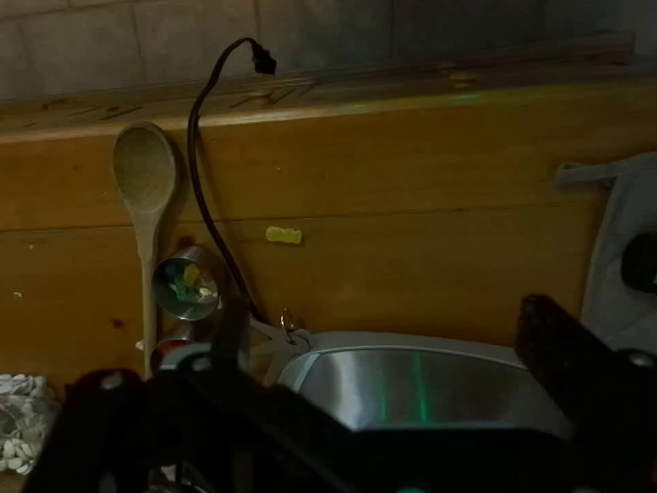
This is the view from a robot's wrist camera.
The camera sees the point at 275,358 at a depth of 0.442 metres.
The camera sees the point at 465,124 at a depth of 0.371 metres.
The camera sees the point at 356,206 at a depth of 0.406 metres.
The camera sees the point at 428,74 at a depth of 0.483 metres.
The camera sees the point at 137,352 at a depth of 0.495 metres.
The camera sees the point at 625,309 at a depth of 0.404 metres.
